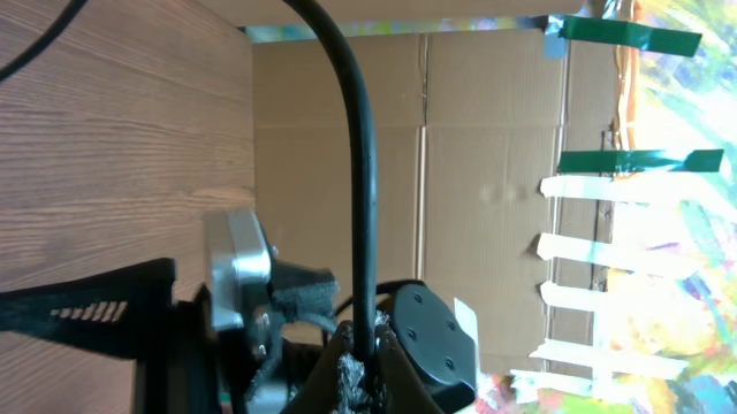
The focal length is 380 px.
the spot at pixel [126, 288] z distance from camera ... 19.1 centimetres
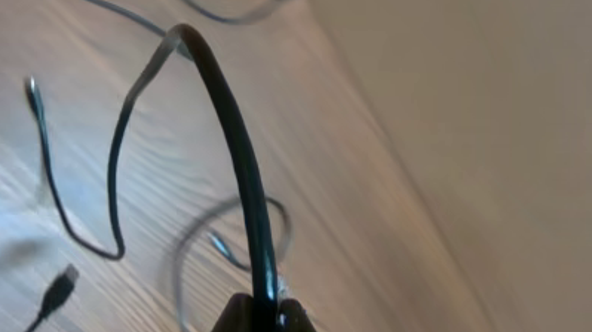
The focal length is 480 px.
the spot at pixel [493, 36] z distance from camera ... 49.1 centimetres
